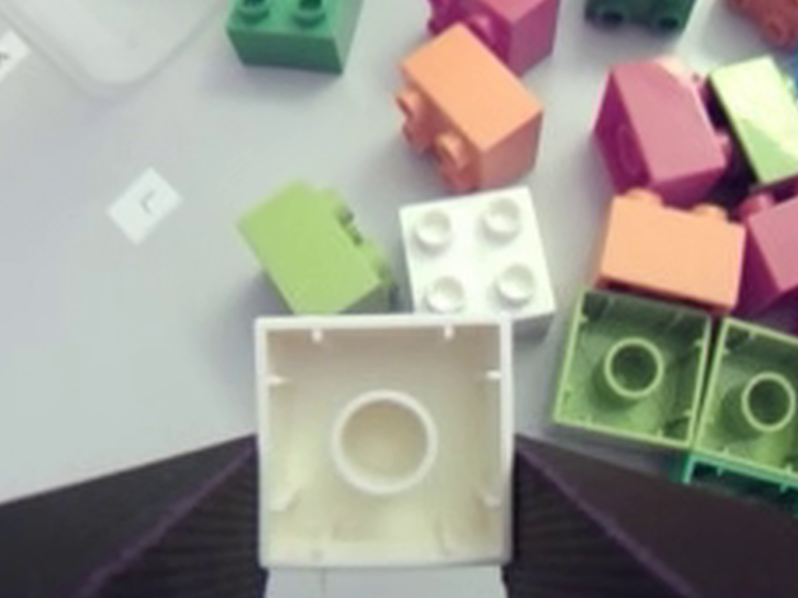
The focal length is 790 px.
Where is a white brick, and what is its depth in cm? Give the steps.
Position in the image: (386, 424)
Endpoints: (382, 316), (387, 564)
Size in pixels = sqrt((387 - 382)^2 + (564 - 316)^2) = 248 px
Actual size ≈ 3.3 cm
Distance = focal length * actual size / size in pixels = 790 * 3.3 / 248 = 10.5 cm
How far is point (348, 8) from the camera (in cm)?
21.8
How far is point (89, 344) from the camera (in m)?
0.204
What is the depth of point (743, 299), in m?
0.173
